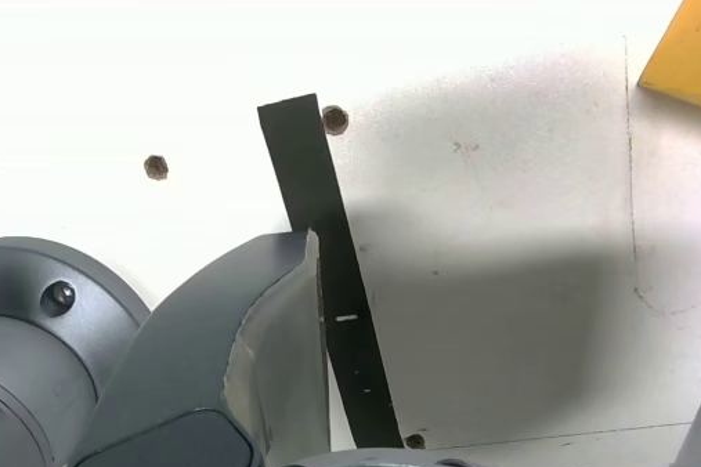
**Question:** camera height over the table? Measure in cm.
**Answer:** 17.9 cm

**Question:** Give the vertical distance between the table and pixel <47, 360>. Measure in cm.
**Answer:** 3.2 cm

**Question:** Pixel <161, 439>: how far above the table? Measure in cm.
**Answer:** 12.6 cm

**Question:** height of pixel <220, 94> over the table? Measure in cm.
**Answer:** 0.0 cm

